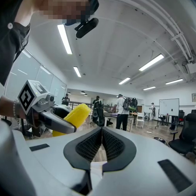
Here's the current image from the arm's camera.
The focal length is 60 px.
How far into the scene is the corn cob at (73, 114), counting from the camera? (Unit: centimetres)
Approximately 14.5 cm
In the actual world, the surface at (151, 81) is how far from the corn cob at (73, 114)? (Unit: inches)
Approximately 213.2 in
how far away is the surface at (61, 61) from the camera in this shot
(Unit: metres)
Approximately 3.170 m
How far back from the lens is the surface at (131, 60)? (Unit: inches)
Approximately 97.8 in
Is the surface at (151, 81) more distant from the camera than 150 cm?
Yes
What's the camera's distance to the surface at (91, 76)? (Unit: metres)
Approximately 4.962 m
